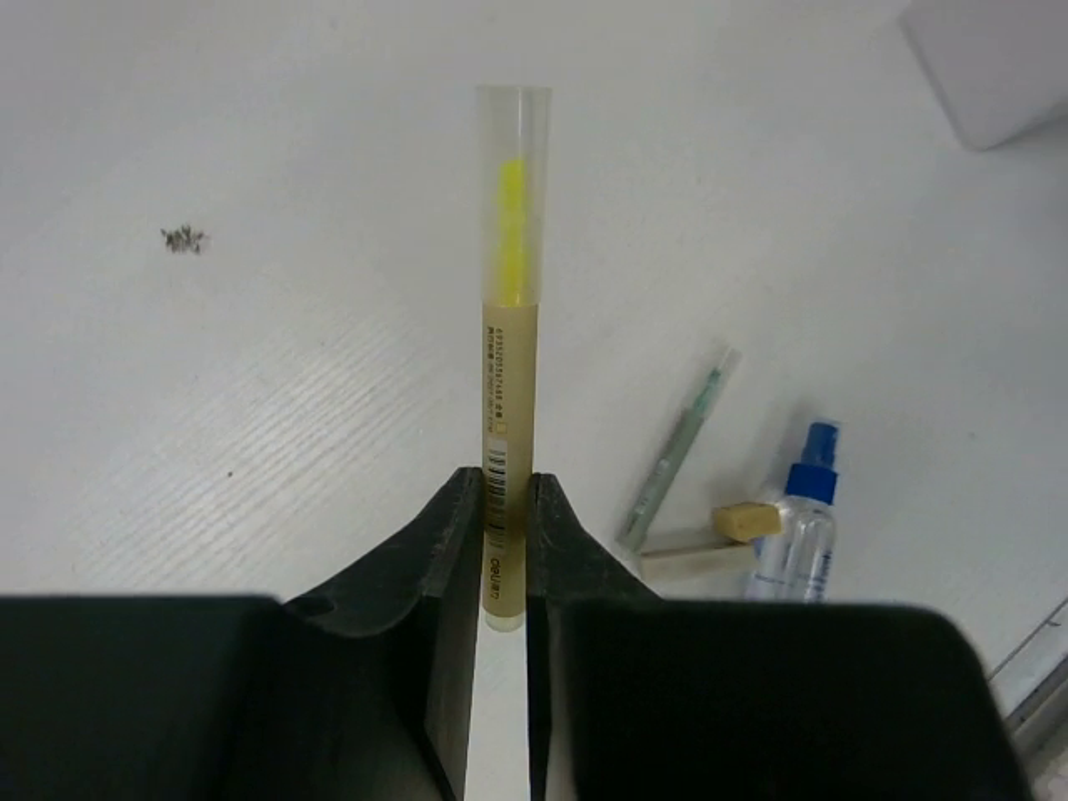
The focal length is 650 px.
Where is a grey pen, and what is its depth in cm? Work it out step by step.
Location: (631, 538)
Opposite edges: (627, 546), (728, 347)
Size in pixels = √((728 − 627)² + (546 − 347)²) = 223 px
Physical size ≈ 11.4 cm
Distance = focal length × physical size / size in pixels = 650 × 11.4 / 223 = 33.2 cm
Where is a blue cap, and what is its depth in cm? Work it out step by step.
Location: (813, 476)
Opposite edges: (808, 498), (826, 423)
Size in pixels = √((826 − 808)² + (498 − 423)²) = 77 px
Physical size ≈ 3.8 cm
Distance = focal length × physical size / size in pixels = 650 × 3.8 / 77 = 32.1 cm
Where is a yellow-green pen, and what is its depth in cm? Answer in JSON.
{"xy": [506, 382], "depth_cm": 13.0}
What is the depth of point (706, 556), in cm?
30.9
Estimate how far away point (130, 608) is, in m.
0.03
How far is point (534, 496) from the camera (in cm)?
12.5
